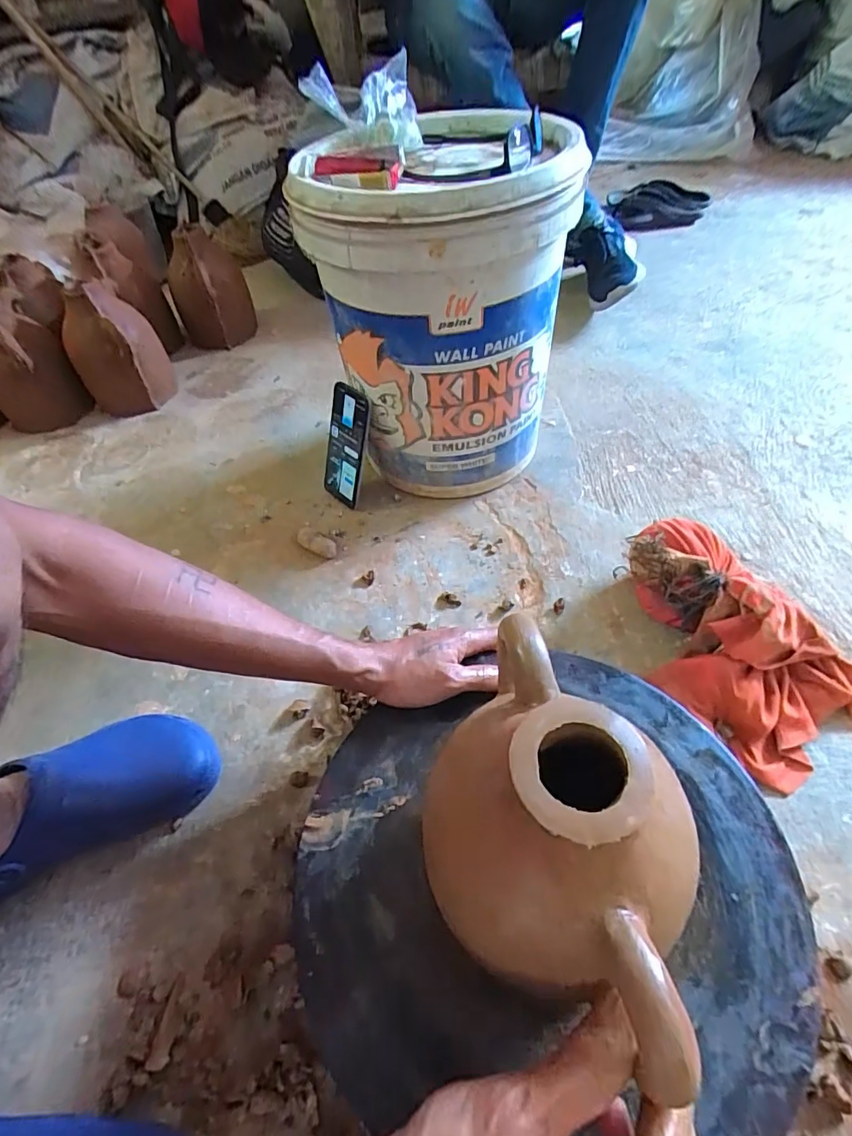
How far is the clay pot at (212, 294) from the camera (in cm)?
104.2
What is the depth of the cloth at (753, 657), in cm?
52.4
